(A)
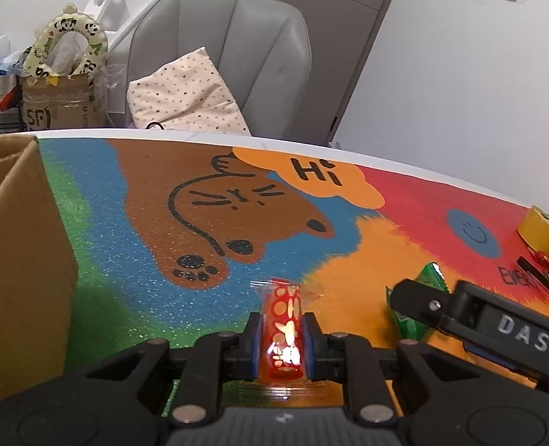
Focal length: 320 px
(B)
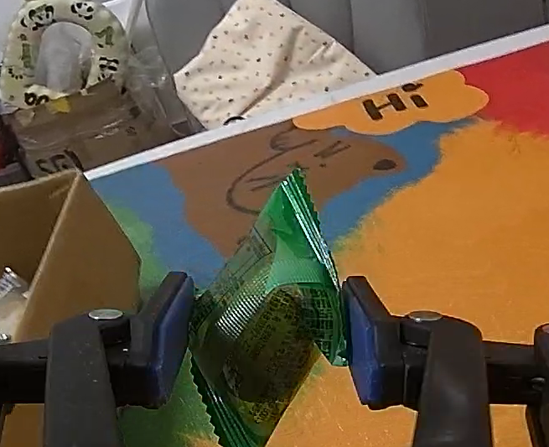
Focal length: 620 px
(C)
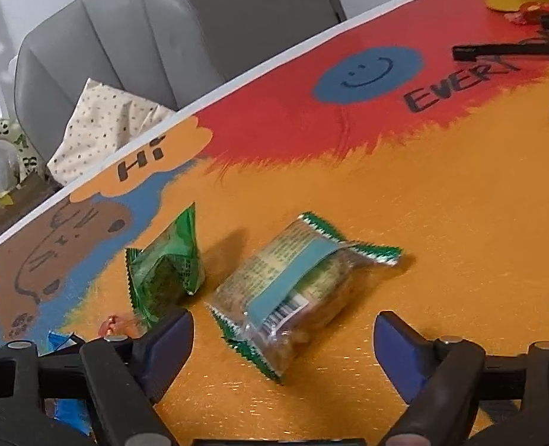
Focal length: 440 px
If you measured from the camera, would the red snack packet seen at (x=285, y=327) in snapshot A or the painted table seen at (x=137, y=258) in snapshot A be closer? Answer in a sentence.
The nearer one is the red snack packet.
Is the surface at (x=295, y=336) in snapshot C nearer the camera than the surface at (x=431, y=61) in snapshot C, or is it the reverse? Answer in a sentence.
It looks like the surface at (x=295, y=336) in snapshot C is nearer.
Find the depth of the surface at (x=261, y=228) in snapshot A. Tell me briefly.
24.9 cm from the camera.
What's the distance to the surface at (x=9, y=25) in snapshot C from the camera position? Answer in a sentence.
The surface at (x=9, y=25) in snapshot C sits about 143.6 cm away.
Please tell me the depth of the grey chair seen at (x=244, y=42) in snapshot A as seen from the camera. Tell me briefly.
Roughly 76.8 cm.
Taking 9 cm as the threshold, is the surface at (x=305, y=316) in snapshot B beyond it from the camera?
yes
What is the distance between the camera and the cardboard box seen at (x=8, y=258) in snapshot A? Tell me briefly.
Somewhere near 7.3 cm.
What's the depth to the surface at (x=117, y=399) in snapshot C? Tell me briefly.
Looks like 7.1 cm.
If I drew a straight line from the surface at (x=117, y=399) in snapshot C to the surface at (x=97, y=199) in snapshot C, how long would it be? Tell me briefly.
Roughly 35.2 cm.
